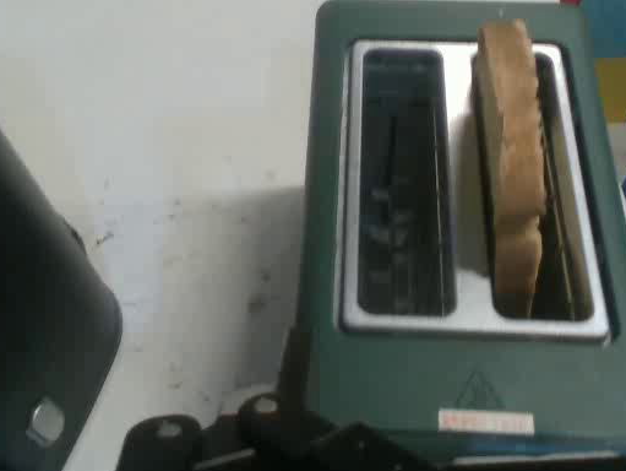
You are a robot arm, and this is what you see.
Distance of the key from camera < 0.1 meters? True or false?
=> not in view
Which of the point at column 145, row 6 and the point at column 445, row 95 is the camera farther from?
=> point at column 145, row 6
How far does the point at column 146, row 70 sit from the point at column 406, row 101? Measure in meters. Leave out the unit.
=> 0.252
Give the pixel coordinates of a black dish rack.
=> no black dish rack visible
